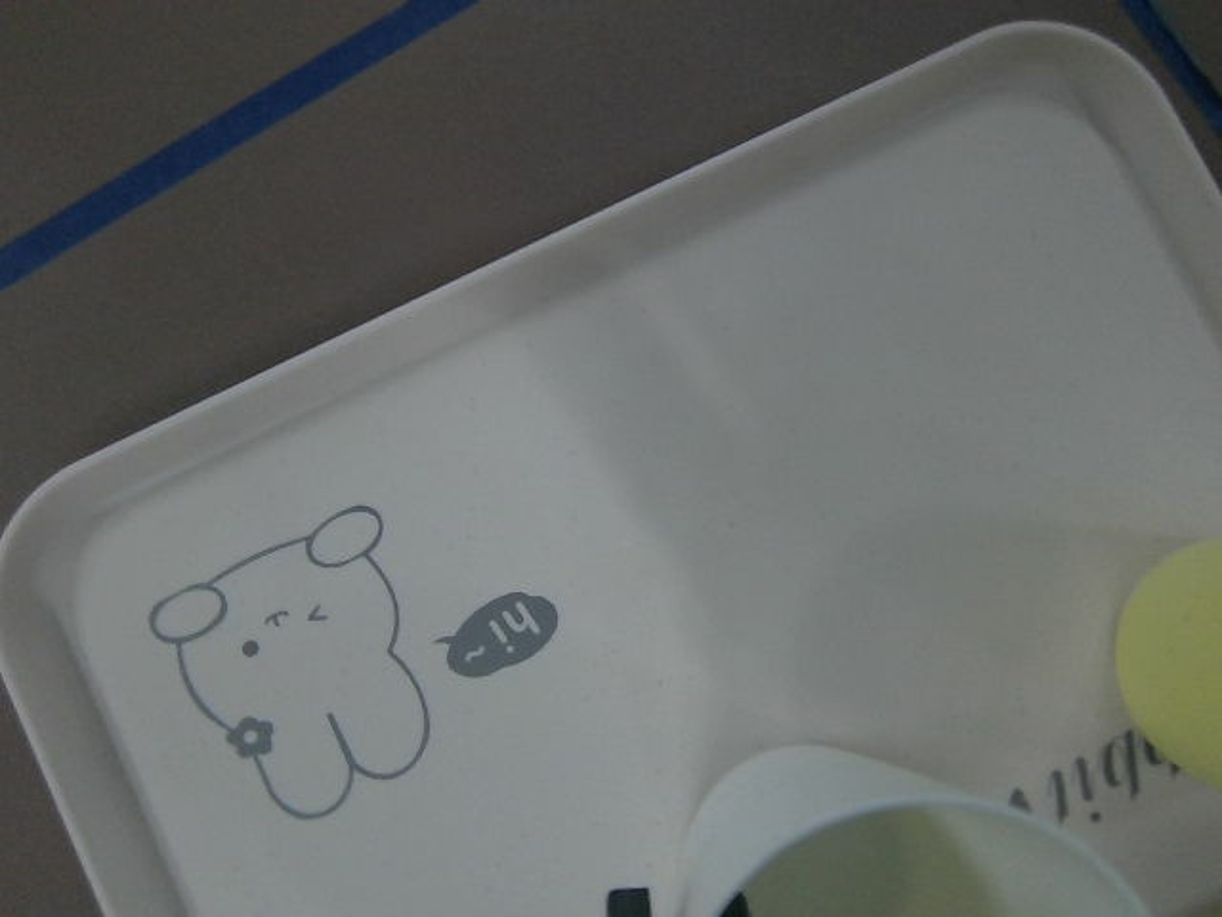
If the dark oval speech bubble and the cup traded places, would the dark oval speech bubble end up to the right or left of the cup?
A. right
B. left
=> A
Tap the cup on its left side, camera view. Does the cup end up farther or closer, relative to the dark oval speech bubble?
A. farther
B. closer
=> A
If you cropped rows off the top of the photo one at a time, which of the dark oval speech bubble or the cup would disappear first?
A. the dark oval speech bubble
B. the cup
=> A
